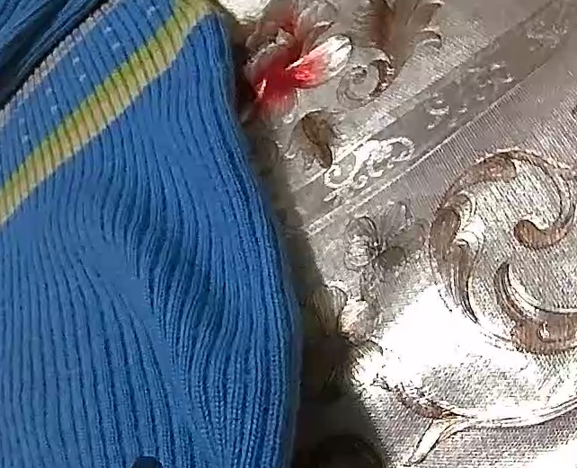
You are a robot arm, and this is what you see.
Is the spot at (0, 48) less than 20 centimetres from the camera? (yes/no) No.
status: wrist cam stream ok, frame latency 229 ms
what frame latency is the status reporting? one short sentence The reported frame latency is 229 ms.
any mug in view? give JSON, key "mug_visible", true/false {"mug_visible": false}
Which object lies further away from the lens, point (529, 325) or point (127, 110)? point (127, 110)
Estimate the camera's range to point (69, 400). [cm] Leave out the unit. 18.6
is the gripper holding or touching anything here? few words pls nothing visibly held
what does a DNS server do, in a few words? translates domain names to IP addresses
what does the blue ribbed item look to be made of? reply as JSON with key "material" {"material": "knitted fabric"}
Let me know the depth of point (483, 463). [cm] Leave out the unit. 13.3
